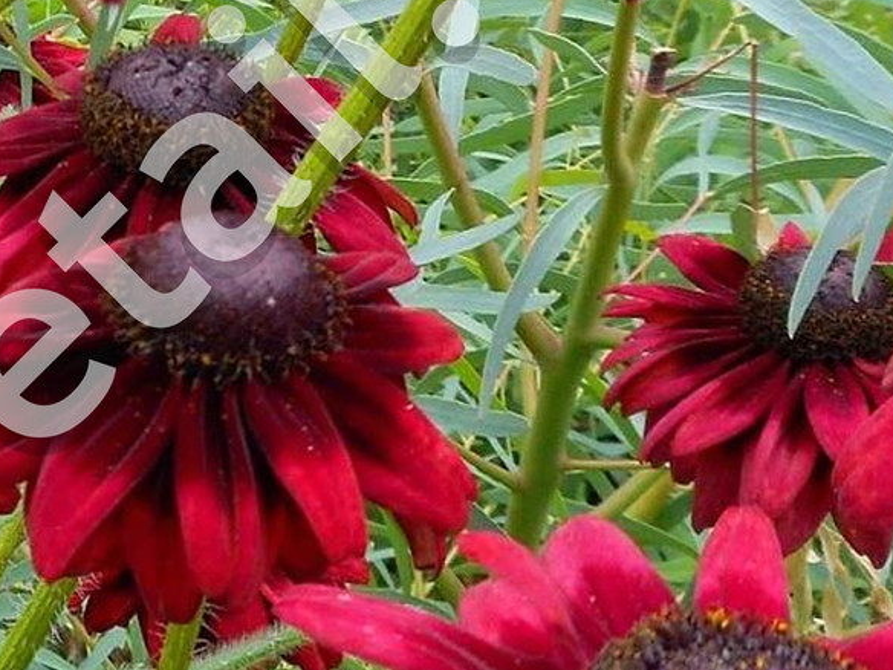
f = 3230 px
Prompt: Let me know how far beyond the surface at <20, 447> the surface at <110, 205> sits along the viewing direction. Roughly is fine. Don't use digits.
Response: four centimetres

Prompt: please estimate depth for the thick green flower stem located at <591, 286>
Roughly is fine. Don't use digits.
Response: thirty-two centimetres

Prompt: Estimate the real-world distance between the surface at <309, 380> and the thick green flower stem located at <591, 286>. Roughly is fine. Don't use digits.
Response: six centimetres

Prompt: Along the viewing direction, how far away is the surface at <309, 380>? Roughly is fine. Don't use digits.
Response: twenty-eight centimetres

